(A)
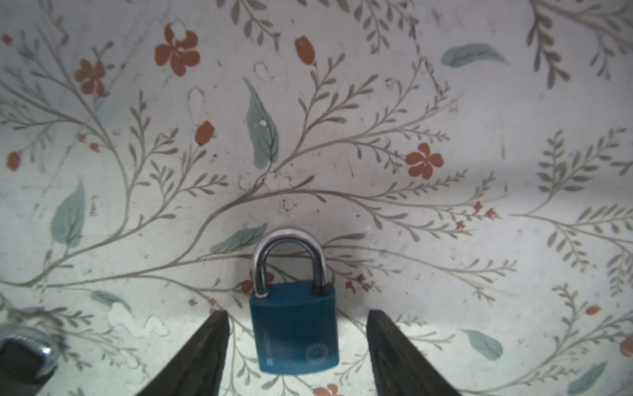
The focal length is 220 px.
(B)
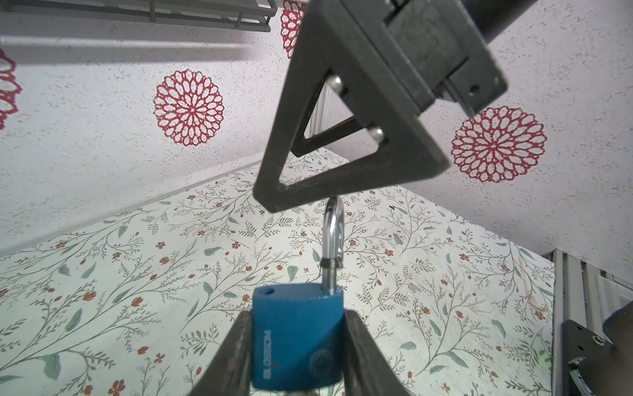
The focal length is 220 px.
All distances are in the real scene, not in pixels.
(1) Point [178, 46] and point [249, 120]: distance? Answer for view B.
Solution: 0.245 meters
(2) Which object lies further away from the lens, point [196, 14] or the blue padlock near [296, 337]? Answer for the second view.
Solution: Point [196, 14]
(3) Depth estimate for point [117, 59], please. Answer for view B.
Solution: 0.417 meters
